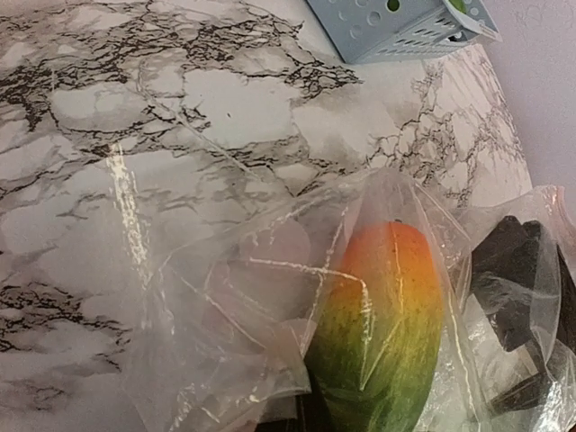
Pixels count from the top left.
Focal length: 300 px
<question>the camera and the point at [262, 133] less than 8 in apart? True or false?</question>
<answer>True</answer>
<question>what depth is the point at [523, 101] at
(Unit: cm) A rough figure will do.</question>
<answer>I'd estimate 51 cm.</answer>
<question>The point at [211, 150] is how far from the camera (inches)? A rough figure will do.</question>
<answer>Maybe 5 in.</answer>
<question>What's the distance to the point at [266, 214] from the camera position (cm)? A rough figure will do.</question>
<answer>The point at [266, 214] sits about 13 cm away.</answer>
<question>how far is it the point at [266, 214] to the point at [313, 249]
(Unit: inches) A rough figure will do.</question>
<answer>Around 1 in, point to point.</answer>
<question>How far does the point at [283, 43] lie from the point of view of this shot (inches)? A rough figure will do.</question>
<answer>6 in, roughly.</answer>
